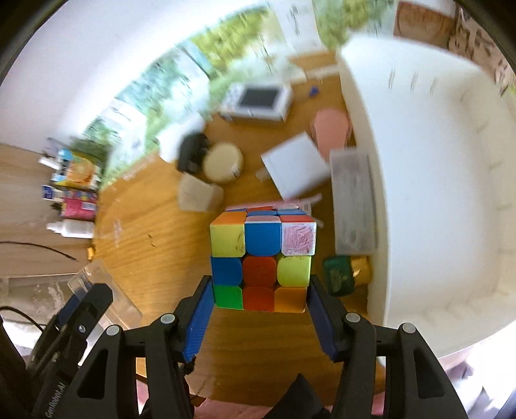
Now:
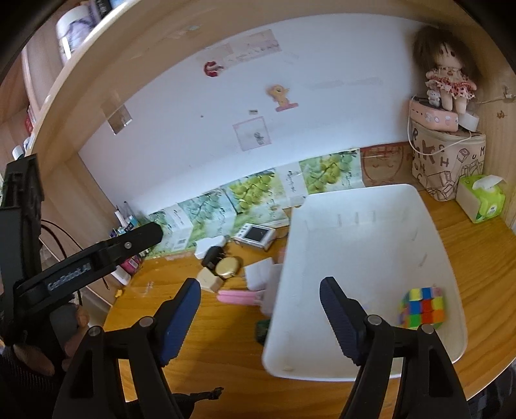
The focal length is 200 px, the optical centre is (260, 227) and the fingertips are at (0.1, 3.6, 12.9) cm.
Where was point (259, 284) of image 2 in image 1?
[303, 186]
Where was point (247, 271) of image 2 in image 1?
[269, 165]
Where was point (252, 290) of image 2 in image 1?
[289, 199]
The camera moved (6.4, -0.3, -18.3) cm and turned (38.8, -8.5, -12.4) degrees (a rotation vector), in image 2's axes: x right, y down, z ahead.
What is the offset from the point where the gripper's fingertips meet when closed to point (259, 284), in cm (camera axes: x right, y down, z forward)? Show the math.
In image 1: (303, 186)
Lens distortion: small
Without the rotation = (303, 186) rotated by (-38.8, 8.5, 12.4) degrees = (336, 347)
Parallax in x = 336 - 259 = 77 px
Pixels from centre = 336 - 260 = 76 px
Depth = (focal length * move right - pixels from centre * move ahead) / parallax = (200 * 6.4 - 76 * (-18.3)) / 77 = (1280 - (-1390.8)) / 77 = 2670.8 / 77 = 34.7 cm
Right of the camera ≈ -0.2 cm
Down from the camera ≈ 10.1 cm
From the fingertips = (right, down, depth) - fingertips = (-0.2, 10.1, 34.7) - (0.1, 3.6, 12.9) = (-0.3, 6.5, 21.8) cm
Between the fingers? no
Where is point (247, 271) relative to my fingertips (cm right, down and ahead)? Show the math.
In image 1: (269, 165)
Lens distortion: small
Without the rotation = (269, 165) rotated by (-38.8, 8.5, 12.4) degrees = (299, 313)
Parallax in x = 299 - 247 = 52 px
Pixels from centre = 299 - 260 = 39 px
Depth = (focal length * move right - pixels from centre * move ahead) / parallax = (200 * 6.4 - 39 * (-18.3)) / 52 = (1280 - (-713.7)) / 52 = 1993.7 / 52 = 38.3 cm
Right of the camera = (x - centre x) * depth / focal length = (247 - 260) * 38.3 / 200 = -2.5 cm
Down from the camera = (y - centre y) * depth / focal length = (271 - 227) * 38.3 / 200 = 8.4 cm
From the fingertips = (right, down, depth) - fingertips = (-2.5, 8.4, 38.3) - (0.1, 3.6, 12.9) = (-2.6, 4.8, 25.4) cm
Between the fingers? no
